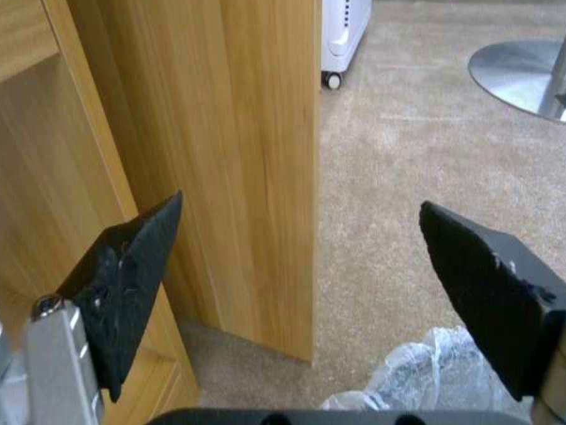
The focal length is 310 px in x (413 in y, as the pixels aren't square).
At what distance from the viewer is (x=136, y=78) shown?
0.374 meters

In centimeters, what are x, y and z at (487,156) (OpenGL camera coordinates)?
(52.7, 10.9, -78.5)

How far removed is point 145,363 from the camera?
1.307 ft

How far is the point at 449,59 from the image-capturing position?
1.172 meters

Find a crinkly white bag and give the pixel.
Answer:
(428,373)

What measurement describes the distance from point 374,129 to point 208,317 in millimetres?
652

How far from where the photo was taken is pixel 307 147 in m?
0.339

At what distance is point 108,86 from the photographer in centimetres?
39.5

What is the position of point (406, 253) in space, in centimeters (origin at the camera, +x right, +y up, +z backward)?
(25.0, -6.2, -61.9)

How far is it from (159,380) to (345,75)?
1038mm

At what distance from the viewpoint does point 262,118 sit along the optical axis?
34.4 centimetres

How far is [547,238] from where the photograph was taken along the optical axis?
0.600 metres

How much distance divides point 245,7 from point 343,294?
16.36 inches

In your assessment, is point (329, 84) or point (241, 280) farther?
point (329, 84)

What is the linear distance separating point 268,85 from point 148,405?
31.9 cm

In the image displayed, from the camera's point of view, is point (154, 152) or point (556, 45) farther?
point (556, 45)

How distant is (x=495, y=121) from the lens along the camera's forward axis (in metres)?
0.877

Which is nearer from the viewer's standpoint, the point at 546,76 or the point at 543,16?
the point at 546,76
